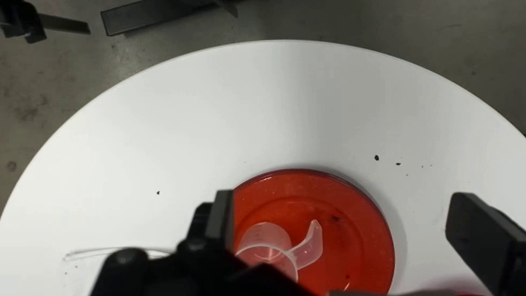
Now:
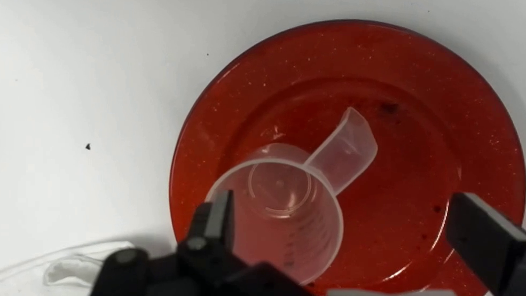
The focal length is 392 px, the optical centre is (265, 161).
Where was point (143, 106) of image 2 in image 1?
[199, 179]
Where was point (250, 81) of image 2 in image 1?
[266, 189]
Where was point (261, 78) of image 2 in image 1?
[273, 189]
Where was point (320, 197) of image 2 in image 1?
[287, 257]
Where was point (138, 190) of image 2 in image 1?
[182, 224]
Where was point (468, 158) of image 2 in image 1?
[368, 255]
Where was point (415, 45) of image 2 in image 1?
[355, 195]
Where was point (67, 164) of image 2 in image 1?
[142, 199]
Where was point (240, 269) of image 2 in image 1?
on the gripper
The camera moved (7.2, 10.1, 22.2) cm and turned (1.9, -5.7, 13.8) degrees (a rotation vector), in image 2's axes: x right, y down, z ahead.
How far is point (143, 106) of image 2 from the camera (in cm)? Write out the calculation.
Same point in image 1: (199, 179)
Lens distortion: small
With the camera's turn undone = (199, 179) rotated by (-1.9, 5.7, -13.8) degrees = (246, 202)
Disparity in x = 246 - 143 = 103 px
Pixels from centre = 246 - 265 = -19 px
Depth = (focal length · move right - pixels from centre · move ahead) / disparity = (392 · 7.2 - (-19) · 22.2) / 103 = (2822.4 - (-421.8)) / 103 = 3244.2 / 103 = 31.5 cm
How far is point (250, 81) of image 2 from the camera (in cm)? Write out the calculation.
Same point in image 1: (266, 189)
Lens distortion: small
With the camera's turn undone = (266, 189) rotated by (-1.9, 5.7, -13.8) degrees = (313, 196)
Disparity in y = 196 - 81 = 115 px
Pixels from centre = 196 - 161 = 35 px
Depth = (focal length · move down - pixels from centre · move ahead) / disparity = (392 · 10.1 - 35 · 22.2) / 115 = (3959.2 - 777) / 115 = 3182.2 / 115 = 27.7 cm
